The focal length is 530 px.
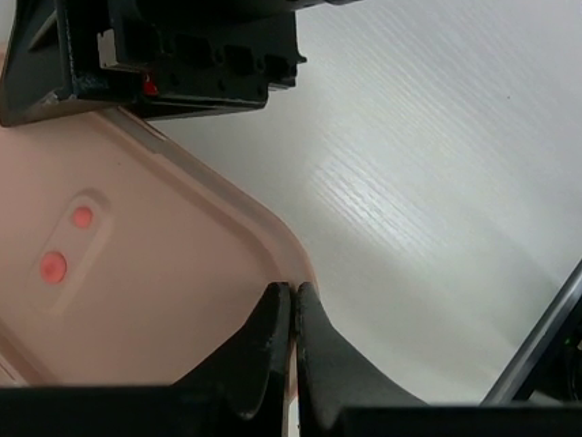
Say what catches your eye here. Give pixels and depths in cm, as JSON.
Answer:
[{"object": "red-spotted lid", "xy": [117, 297], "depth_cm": 16.3}]

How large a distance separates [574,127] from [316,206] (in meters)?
0.179

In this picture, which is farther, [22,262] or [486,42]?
[486,42]

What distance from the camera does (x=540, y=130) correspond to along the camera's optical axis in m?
0.329

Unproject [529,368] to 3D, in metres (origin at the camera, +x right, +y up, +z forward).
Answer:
(0.149, -0.093, 0.329)

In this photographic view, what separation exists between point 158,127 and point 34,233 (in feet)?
0.358

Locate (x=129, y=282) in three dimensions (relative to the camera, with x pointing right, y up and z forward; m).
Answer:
(-0.050, -0.020, 0.163)

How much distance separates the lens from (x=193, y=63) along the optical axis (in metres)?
0.152

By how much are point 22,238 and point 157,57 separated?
8.2 centimetres

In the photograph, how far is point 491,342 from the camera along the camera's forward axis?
323mm

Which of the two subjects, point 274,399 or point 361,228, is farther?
point 361,228

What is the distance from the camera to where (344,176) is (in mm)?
296

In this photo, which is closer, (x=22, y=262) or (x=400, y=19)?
(x=22, y=262)

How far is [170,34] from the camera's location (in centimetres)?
13.9

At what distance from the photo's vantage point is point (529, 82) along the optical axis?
1.072 feet

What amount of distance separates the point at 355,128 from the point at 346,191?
3.5 centimetres

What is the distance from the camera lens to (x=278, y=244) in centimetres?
14.8

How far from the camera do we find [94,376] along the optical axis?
0.548 ft
